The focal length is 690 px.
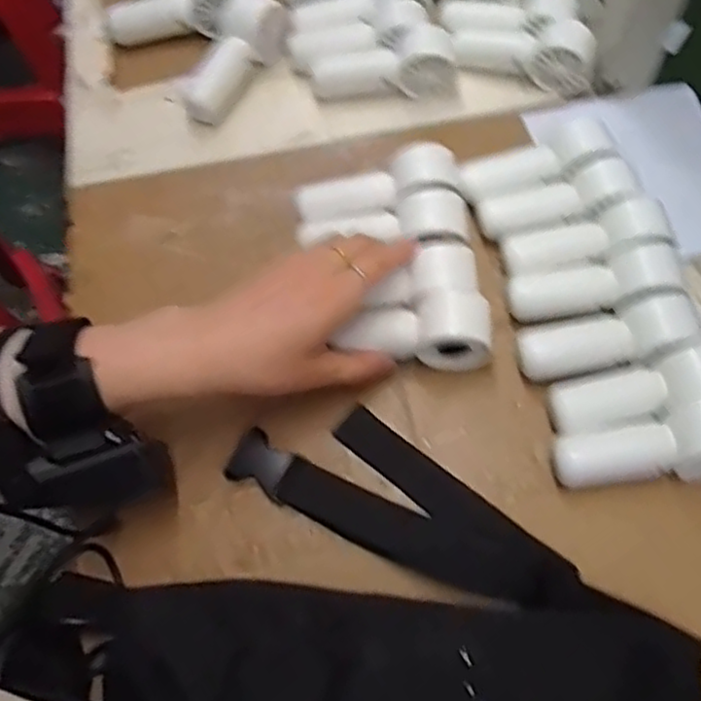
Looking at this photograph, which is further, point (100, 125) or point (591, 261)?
point (100, 125)

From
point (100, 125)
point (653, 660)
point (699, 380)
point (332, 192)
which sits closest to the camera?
point (653, 660)

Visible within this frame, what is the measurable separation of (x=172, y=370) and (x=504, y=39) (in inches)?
13.88

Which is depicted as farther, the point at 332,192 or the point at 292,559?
the point at 332,192

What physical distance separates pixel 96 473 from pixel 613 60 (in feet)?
1.458

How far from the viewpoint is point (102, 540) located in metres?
0.422

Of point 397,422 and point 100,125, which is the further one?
point 100,125

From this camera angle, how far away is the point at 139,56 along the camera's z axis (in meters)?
0.572

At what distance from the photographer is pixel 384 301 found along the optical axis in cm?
42.7

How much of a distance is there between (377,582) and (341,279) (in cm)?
16.8

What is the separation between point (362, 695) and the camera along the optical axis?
297mm

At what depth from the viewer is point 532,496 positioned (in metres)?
0.402

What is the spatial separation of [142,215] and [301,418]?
0.194 m

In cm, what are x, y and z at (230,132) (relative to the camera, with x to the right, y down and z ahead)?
(-9.1, -16.9, 54.1)

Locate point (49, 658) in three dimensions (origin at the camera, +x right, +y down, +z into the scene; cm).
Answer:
(-14.2, 14.7, 37.1)

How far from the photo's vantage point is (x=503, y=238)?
0.448 metres

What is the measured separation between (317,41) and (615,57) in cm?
22.9

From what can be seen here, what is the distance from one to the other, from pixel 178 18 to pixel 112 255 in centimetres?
21.1

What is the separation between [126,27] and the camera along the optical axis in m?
0.558

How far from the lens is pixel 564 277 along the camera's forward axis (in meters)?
0.427

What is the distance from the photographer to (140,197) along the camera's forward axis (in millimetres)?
513

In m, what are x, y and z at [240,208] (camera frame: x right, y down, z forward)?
(-0.076, -0.101, 0.497)

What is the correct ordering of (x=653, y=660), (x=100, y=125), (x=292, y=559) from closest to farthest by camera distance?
(x=653, y=660) → (x=292, y=559) → (x=100, y=125)
